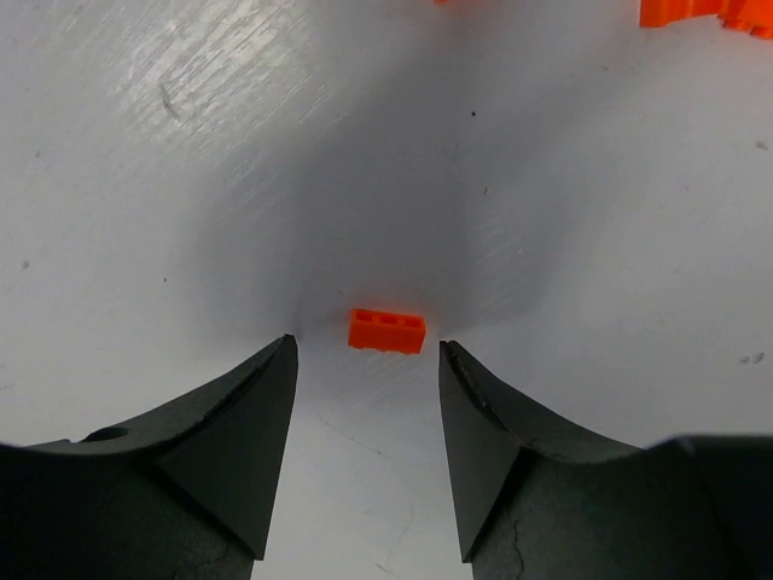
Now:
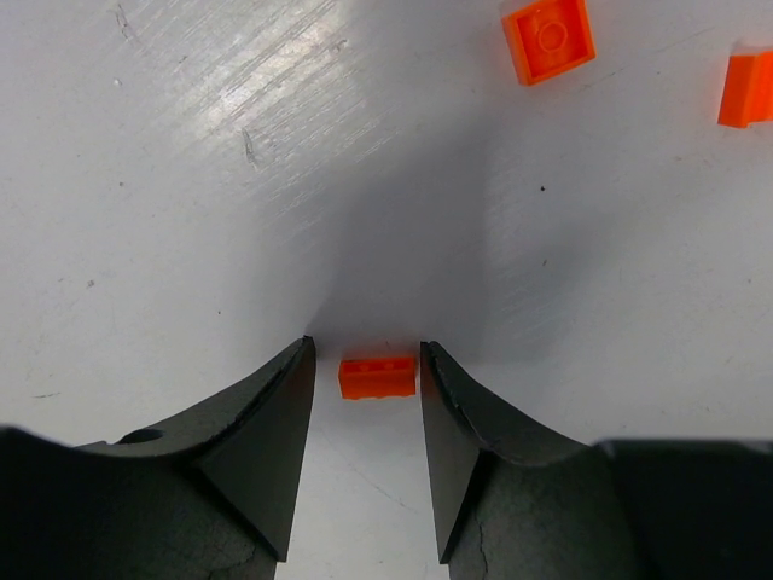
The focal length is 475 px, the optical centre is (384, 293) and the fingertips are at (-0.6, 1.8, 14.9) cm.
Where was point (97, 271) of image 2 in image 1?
[29, 251]
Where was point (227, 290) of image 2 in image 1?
[172, 255]
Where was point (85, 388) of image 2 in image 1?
[39, 376]
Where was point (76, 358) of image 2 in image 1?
[25, 345]
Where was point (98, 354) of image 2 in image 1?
[47, 339]
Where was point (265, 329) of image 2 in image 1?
[220, 292]
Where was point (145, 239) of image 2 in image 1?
[74, 211]
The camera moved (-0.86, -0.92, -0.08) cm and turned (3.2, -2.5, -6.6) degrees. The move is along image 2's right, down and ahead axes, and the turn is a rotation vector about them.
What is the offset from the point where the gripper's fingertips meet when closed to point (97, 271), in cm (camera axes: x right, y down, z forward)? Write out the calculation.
In image 1: (29, 251)
Lens distortion: small
Corrected for the turn = (29, 251) rotated by (-3.2, 2.5, 6.6) degrees = (67, 241)
Disparity in x = 67 - 97 = -30 px
Pixels from centre = 67 - 384 = -317 px
Depth = (focal length * move right - pixels from centre * move ahead) / disparity = (475 * (-0.86) - (-317) * (-0.08)) / (-30) = (-408.5 - 25.36) / (-30) = -433.86 / (-30) = 14.5 cm
Right of the camera = (x - centre x) * depth / focal length = (97 - 384) * 14.5 / 475 = -8.8 cm
Down from the camera = (y - centre y) * depth / focal length = (271 - 293) * 14.5 / 475 = -0.7 cm
From the fingertips = (right, down, depth) - fingertips = (-8.8, -0.7, 14.5) - (-0.6, 1.8, 14.9) = (-8.2, -2.5, -0.4) cm
Between the fingers? no
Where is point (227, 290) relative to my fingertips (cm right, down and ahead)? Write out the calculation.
In image 1: (172, 255)
Lens distortion: small
Corrected for the turn = (172, 255) rotated by (-3.2, 2.5, 6.6) degrees = (201, 260)
Disparity in y = 260 - 290 = -30 px
Pixels from centre = 260 - 293 = -33 px
Depth = (focal length * move down - pixels from centre * move ahead) / disparity = (475 * (-0.92) - (-33) * (-0.08)) / (-30) = (-437 - 2.64) / (-30) = -439.64 / (-30) = 14.7 cm
Right of the camera = (x - centre x) * depth / focal length = (227 - 384) * 14.7 / 475 = -4.9 cm
Down from the camera = (y - centre y) * depth / focal length = (290 - 293) * 14.7 / 475 = -0.1 cm
From the fingertips = (right, down, depth) - fingertips = (-4.9, -0.1, 14.7) - (-0.6, 1.8, 14.9) = (-4.3, -1.9, -0.2) cm
Between the fingers? maybe
